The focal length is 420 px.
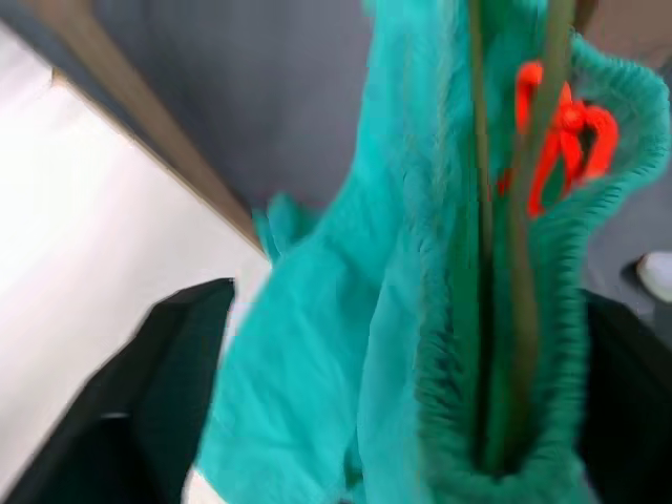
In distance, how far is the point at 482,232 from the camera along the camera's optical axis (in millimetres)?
79

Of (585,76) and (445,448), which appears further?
(585,76)

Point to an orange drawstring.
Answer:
(557,138)

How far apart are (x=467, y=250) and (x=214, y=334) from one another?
0.056 m

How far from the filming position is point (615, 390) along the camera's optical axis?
6.8 centimetres

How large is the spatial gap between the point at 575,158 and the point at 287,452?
0.595ft

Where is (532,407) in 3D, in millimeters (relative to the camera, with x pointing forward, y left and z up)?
(69, -34, -26)

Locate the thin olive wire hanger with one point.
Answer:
[525, 264]

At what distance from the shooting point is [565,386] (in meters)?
0.068

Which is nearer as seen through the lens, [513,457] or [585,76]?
[513,457]

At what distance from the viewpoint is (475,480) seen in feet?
0.199

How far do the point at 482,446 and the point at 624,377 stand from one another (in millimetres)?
26

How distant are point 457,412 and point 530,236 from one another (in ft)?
0.116

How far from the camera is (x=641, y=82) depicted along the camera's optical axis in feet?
0.278

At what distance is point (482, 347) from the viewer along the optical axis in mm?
74

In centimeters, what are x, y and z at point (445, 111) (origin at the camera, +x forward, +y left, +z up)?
(8.9, -2.5, 3.0)

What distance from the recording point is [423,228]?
85 millimetres

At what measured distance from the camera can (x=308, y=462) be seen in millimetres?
204
